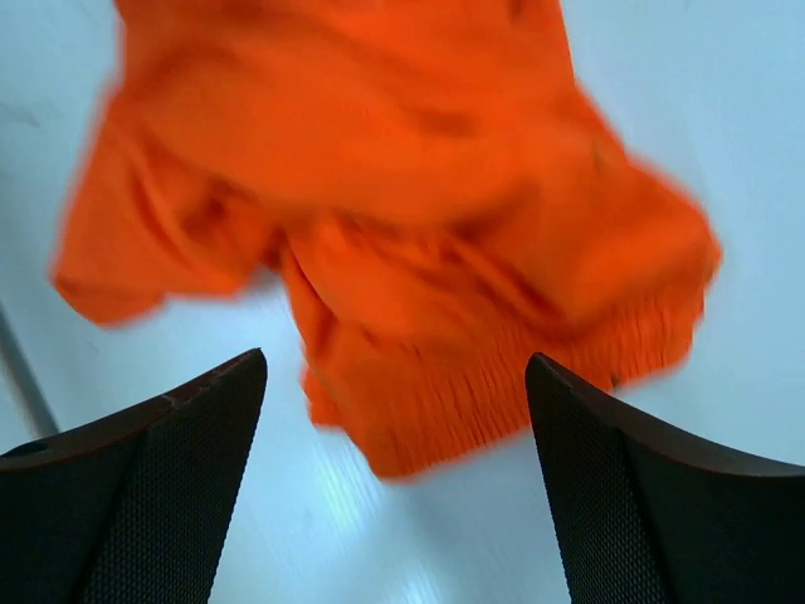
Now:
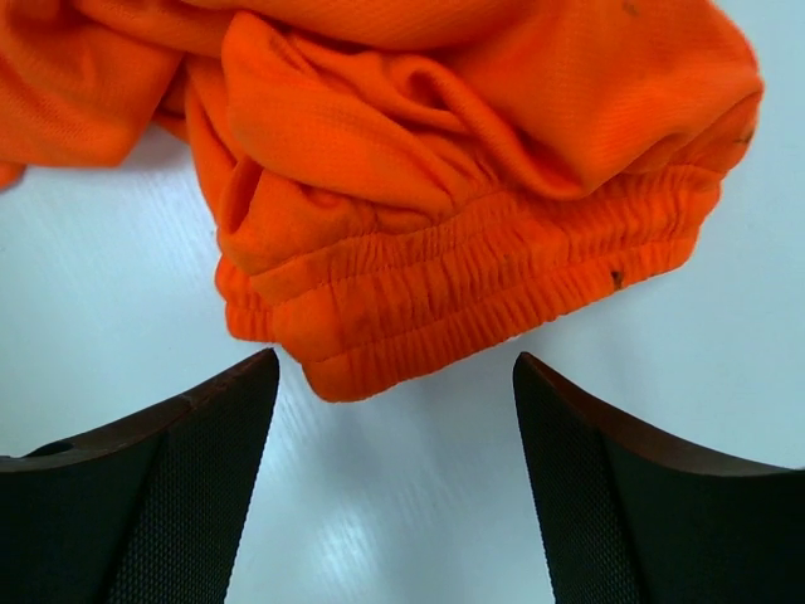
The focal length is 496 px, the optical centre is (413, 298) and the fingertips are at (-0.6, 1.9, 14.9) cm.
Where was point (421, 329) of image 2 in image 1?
[451, 426]
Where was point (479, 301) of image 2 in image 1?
[498, 404]
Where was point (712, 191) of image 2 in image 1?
[693, 308]
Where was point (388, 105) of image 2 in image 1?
[426, 270]
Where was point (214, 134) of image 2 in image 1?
[302, 274]
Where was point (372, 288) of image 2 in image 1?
[416, 398]
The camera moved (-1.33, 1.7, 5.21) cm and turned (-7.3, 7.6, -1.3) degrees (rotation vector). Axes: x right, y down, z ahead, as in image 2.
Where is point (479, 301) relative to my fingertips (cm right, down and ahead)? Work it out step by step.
Match in image 1: (498, 404)
Lens distortion: small
With the camera's turn undone = (498, 404) rotated by (7.3, -7.6, 1.3) degrees = (429, 339)
Shift in x = 429 − 479 = -50 px
Pixels from centre = 429 − 413 = 16 px
Depth = (focal length × move right − pixels from centre × move ahead) ÷ shift = (496 × (-1.33) − 16 × 5.21) ÷ (-50) = (-659.68 − 83.36) ÷ (-50) = -743.04 ÷ (-50) = 14.9 cm
Right of the camera = (x − centre x) × depth ÷ focal length = (479 − 413) × 14.9 ÷ 496 = 2.0 cm
Down from the camera = (y − centre y) × depth ÷ focal length = (301 − 298) × 14.9 ÷ 496 = 0.1 cm
From the fingertips = (right, down, depth) − fingertips = (2.0, 0.1, 14.9) − (-0.6, 1.9, 14.9) = (2.6, -1.8, 0.0) cm
If I closed now, would that point be between the fingertips? maybe
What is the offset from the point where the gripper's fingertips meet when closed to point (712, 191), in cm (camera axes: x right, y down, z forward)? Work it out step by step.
Match in image 1: (693, 308)
Lens distortion: small
With the camera's turn undone = (693, 308) rotated by (7.3, -7.6, 1.3) degrees = (613, 251)
Shift in x = 613 − 712 = -99 px
Pixels from centre = 613 − 413 = 200 px
Depth = (focal length × move right − pixels from centre × move ahead) ÷ shift = (496 × (-1.33) − 200 × 5.21) ÷ (-99) = (-659.68 − 1042) ÷ (-99) = -1701.68 ÷ (-99) = 17.2 cm
Right of the camera = (x − centre x) × depth ÷ focal length = (712 − 413) × 17.2 ÷ 496 = 10.4 cm
Down from the camera = (y − centre y) × depth ÷ focal length = (191 − 298) × 17.2 ÷ 496 = -3.7 cm
From the fingertips = (right, down, depth) − fingertips = (10.4, -3.7, 17.2) − (-0.6, 1.9, 14.9) = (11.0, -5.6, 2.3) cm
If I closed now, would that point be between the fingertips? no
